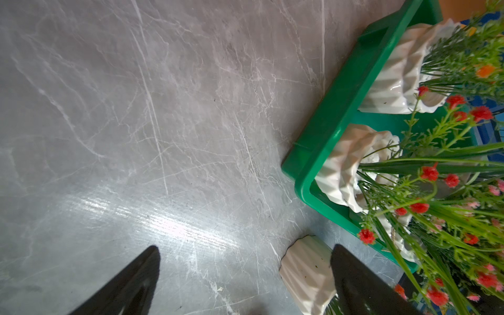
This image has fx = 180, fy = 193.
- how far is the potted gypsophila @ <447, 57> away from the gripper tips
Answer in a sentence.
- The distance separating the potted gypsophila @ <447, 57> from the fingertips is 22.2 cm.
